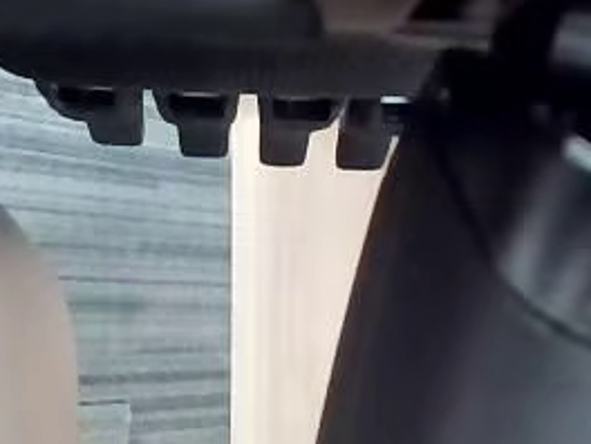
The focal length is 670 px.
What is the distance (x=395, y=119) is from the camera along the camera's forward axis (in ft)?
0.346

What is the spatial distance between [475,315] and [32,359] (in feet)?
0.235

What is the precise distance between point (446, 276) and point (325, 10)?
0.023 meters

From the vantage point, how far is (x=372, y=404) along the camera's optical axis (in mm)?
58

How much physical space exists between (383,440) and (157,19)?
40 millimetres

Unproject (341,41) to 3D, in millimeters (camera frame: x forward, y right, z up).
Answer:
(59, 4, 16)

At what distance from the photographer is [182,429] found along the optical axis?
67.7cm

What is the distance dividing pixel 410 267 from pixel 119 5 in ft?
0.104

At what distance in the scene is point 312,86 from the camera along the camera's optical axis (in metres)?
0.075

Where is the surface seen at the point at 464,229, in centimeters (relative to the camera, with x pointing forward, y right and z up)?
(5.0, 1.3, -0.1)

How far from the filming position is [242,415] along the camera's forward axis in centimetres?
69.2

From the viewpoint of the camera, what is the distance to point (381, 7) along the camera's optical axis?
0.175ft

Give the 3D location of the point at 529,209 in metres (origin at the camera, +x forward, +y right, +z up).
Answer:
(0.046, 0.016, 0.001)

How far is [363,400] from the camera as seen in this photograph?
2.38 inches

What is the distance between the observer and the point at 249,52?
2.47 inches

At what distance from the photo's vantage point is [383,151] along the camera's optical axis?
11.9 centimetres
